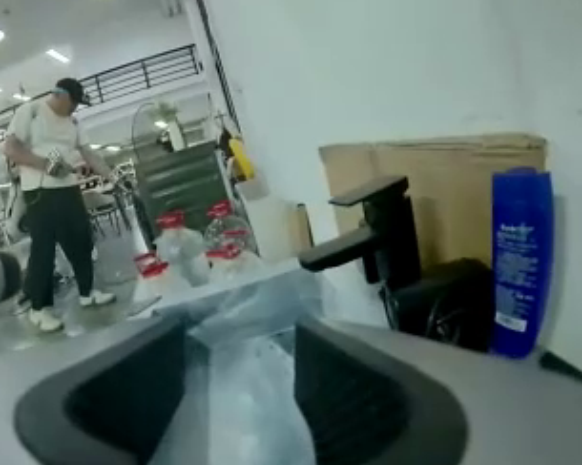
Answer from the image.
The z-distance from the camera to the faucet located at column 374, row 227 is 37.0 cm.
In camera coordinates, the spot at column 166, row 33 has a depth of 453.3 cm.
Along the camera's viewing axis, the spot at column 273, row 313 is 58.8 cm out.
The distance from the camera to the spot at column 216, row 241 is 119.7 cm.
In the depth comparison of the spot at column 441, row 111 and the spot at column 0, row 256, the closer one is the spot at column 0, row 256.
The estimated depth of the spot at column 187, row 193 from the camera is 140.0 cm.
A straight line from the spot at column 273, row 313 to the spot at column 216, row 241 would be 68.1 cm long.
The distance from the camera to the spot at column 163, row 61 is 474.9 cm.
